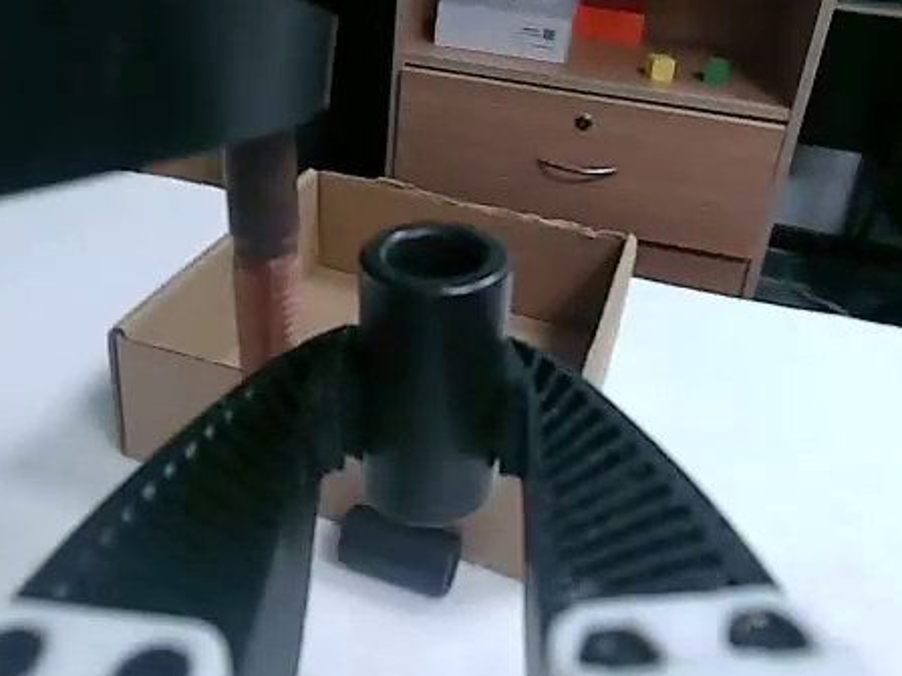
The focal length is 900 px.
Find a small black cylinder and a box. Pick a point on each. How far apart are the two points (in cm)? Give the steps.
Small black cylinder: pixel (397, 554), depth: about 30.8 cm
Box: pixel (172, 355), depth: about 32.8 cm
Offset in the image plane: about 10.5 cm
Depth offset = 32.8 - 30.8 = 2.0 cm
Distance = sqrt(offset in the image plane^2 + depth offset^2) = sqrt(10.5^2 + 2.0^2) = 10.7 cm
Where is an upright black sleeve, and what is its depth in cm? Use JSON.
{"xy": [433, 363], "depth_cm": 12.1}
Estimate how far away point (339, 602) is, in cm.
30.4
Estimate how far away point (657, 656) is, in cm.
7.5
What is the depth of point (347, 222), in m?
0.503
